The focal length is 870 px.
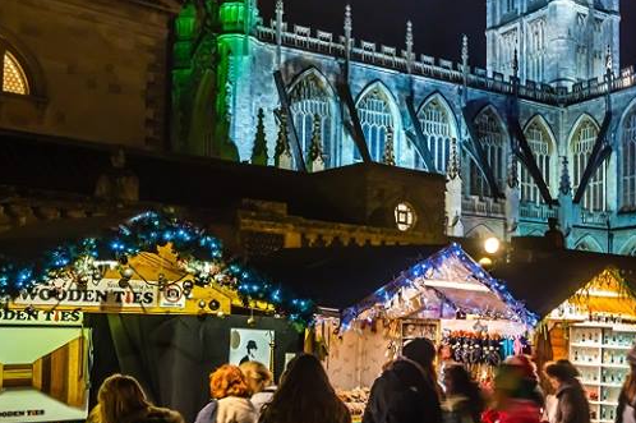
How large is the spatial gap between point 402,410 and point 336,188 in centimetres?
1437

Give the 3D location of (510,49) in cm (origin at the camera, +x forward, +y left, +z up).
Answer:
(6385, -1435, 1214)

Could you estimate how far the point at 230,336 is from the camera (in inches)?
311

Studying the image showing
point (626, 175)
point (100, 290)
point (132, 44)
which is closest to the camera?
point (100, 290)

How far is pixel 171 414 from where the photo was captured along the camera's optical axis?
4779mm

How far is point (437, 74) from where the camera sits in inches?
1814

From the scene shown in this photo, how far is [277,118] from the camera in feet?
118

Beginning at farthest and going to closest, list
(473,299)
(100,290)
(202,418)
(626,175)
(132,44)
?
1. (626,175)
2. (132,44)
3. (473,299)
4. (100,290)
5. (202,418)

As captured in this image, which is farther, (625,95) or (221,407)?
(625,95)

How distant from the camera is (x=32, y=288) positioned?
641 cm

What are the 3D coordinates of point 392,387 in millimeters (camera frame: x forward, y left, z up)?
(6219, -542, -1276)

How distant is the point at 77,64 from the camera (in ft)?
65.5

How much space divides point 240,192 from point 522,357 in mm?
15134

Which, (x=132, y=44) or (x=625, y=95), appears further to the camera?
(x=625, y=95)

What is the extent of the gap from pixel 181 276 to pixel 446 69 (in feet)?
135

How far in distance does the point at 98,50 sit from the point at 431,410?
52.2 ft

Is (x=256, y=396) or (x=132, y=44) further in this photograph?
(x=132, y=44)

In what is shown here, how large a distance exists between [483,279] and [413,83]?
36561mm

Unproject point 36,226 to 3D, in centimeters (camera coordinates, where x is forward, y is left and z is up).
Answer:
(800, 246, -14)

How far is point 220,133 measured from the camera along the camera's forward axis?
35032 millimetres

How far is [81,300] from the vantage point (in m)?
6.83

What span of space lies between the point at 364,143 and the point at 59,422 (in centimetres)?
3393

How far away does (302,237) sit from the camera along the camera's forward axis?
1669 cm
